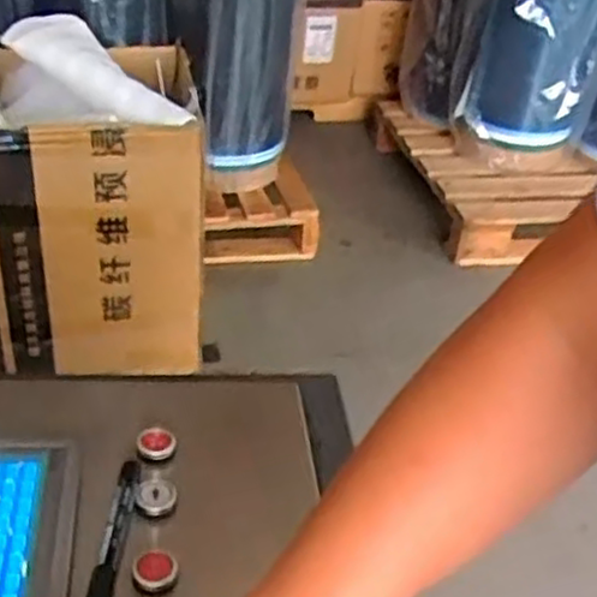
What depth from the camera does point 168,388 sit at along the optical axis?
68.5 cm

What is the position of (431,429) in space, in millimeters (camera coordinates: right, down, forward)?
(57, 57, 366)

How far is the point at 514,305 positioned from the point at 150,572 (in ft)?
0.988

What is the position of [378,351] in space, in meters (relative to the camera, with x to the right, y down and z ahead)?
(0.194, 0.132, 2.077)

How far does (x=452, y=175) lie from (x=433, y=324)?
0.626 meters

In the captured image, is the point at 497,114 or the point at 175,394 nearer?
the point at 175,394

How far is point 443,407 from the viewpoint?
1.202 feet

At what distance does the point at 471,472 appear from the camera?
0.359m

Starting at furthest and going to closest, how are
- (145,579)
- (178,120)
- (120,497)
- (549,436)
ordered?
1. (178,120)
2. (120,497)
3. (145,579)
4. (549,436)

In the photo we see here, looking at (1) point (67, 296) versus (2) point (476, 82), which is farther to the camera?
(2) point (476, 82)

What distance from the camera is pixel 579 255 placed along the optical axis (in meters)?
0.340

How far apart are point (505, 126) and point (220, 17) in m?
0.921

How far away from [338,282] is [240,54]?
0.690 meters

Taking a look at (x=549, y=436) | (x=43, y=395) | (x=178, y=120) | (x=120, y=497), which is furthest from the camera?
(x=178, y=120)

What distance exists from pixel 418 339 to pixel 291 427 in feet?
4.829

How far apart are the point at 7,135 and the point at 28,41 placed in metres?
0.306

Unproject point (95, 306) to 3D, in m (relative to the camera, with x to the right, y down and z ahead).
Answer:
(-0.433, 0.018, 1.760)

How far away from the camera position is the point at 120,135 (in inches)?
61.54

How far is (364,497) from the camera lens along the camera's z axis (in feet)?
1.218

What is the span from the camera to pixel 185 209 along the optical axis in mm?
1709

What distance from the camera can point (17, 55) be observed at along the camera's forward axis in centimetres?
178.4

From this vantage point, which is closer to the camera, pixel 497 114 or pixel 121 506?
pixel 121 506

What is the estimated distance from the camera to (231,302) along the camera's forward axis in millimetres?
2159
